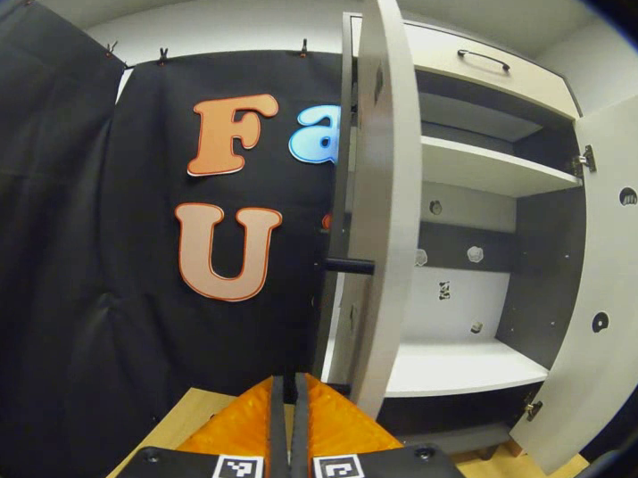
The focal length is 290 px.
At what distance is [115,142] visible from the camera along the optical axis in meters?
0.232

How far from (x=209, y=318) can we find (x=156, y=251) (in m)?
0.090

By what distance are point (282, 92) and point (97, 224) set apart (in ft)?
0.799

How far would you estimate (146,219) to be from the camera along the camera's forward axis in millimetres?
237

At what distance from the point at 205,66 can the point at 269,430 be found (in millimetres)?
330

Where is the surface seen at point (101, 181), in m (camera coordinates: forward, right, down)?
(0.233, -0.228, -0.073)

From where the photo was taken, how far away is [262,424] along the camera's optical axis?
0.250 ft

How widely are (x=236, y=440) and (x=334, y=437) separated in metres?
0.030

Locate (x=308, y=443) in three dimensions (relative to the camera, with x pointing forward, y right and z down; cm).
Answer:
(6.5, -0.1, 6.9)

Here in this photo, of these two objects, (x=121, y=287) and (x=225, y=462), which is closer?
(x=225, y=462)

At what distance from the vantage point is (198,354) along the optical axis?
25.4 centimetres

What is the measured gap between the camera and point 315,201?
255 mm

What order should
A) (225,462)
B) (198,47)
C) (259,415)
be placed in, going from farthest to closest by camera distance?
1. (198,47)
2. (259,415)
3. (225,462)

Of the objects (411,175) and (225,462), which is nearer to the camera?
(225,462)

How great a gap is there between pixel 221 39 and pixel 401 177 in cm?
28.6

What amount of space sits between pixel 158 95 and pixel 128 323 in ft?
0.914

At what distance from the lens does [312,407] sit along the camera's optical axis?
0.290ft

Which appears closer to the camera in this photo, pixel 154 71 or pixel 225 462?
pixel 225 462

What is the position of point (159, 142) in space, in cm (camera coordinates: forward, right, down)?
(23.3, -15.2, -11.0)

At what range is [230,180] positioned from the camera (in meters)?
0.242

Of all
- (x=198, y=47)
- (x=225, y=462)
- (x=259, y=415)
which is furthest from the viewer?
(x=198, y=47)

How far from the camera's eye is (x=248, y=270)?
25.1 centimetres

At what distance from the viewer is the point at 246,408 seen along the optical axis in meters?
0.085
